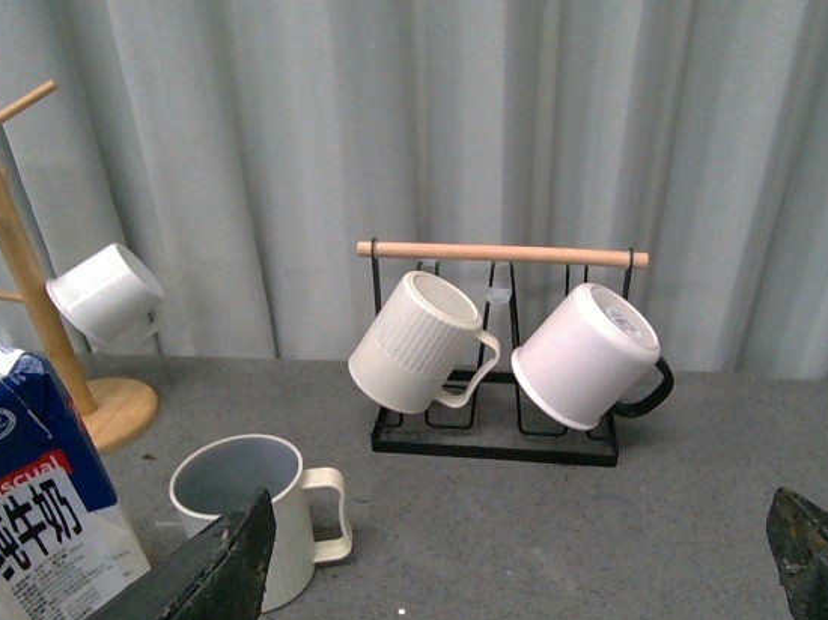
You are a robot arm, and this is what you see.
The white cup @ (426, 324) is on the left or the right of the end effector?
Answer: Left.
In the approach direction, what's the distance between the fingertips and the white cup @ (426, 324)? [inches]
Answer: 13.7 inches.
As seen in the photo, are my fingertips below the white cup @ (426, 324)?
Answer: Yes.
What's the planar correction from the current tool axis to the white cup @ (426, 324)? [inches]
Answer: Left: 1.4 inches / down: 5.4 inches.
